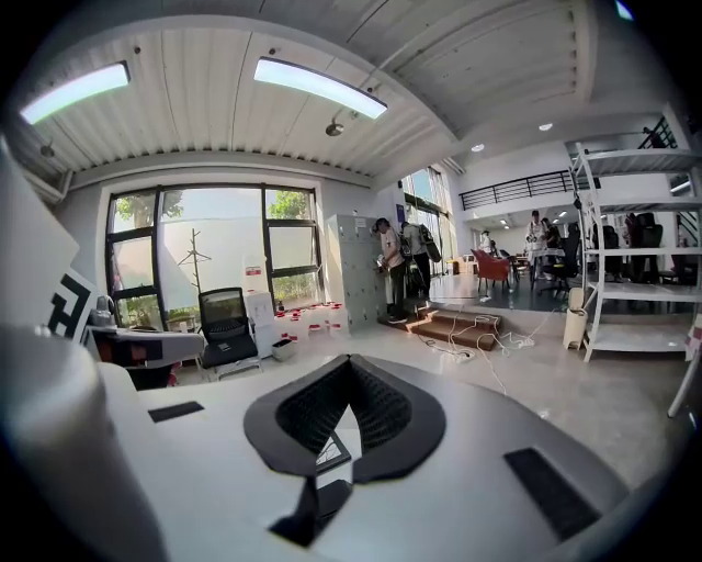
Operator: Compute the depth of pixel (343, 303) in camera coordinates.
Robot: 238 centimeters.
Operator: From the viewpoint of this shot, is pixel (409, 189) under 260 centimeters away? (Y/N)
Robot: N.
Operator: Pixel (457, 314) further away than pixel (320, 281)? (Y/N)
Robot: N.
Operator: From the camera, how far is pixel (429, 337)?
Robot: 197 centimeters.
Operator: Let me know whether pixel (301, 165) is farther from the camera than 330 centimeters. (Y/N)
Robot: N.
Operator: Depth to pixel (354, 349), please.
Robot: 195 centimeters.
